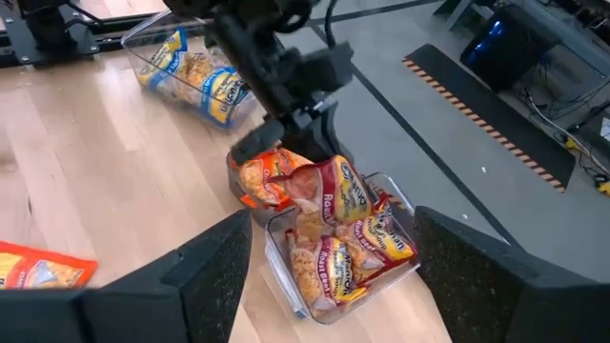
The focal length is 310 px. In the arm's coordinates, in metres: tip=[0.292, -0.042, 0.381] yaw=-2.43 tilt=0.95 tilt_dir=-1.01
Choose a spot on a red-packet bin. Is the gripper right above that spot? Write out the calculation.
Red-packet bin: at (283, 250)
Going straight down, the gripper lands at: (251, 331)
Gap right in the picture ≈ 0.033 m
Gap up in the picture ≈ 0.102 m
Picture right, in the arm's axes = (cos(yaw), sin(yaw)) = (cos(-2.43), sin(-2.43)) = (-0.757, -0.653)
Picture up, in the arm's axes = (-sin(yaw), cos(yaw)) = (0.653, -0.757)
Move = gap right × picture right + gap up × picture up = 0.033 × (-0.757, -0.653) + 0.102 × (0.653, -0.757) = (0.042, -0.099) m
Target = tip + move = (0.292, -0.042) + (0.042, -0.099) = (0.334, -0.141) m
Distance to move = √(0.042² + (-0.099)²) = 0.108 m
Lined up (within 0.02 m)? 0.108 ≥ 0.02, so no
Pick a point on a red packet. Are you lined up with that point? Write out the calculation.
Red packet: at (345, 194)
Going straight down, the gripper lands at: (251, 331)
Gap right in the picture ≈ 0.081 m
Gap up in the picture ≈ 0.124 m
Picture right, in the arm's axes = (cos(yaw), sin(yaw)) = (cos(-2.43), sin(-2.43)) = (-0.757, -0.653)
Picture up, in the arm's axes = (-sin(yaw), cos(yaw)) = (0.653, -0.757)
Move = gap right × picture right + gap up × picture up = 0.081 × (-0.757, -0.653) + 0.124 × (0.653, -0.757) = (0.020, -0.147) m
Target = tip + move = (0.292, -0.042) + (0.020, -0.147) = (0.312, -0.189) m
Distance to move = √(0.020² + (-0.147)²) = 0.148 m
Lined up (within 0.02 m)? 0.148 ≥ 0.02, so no
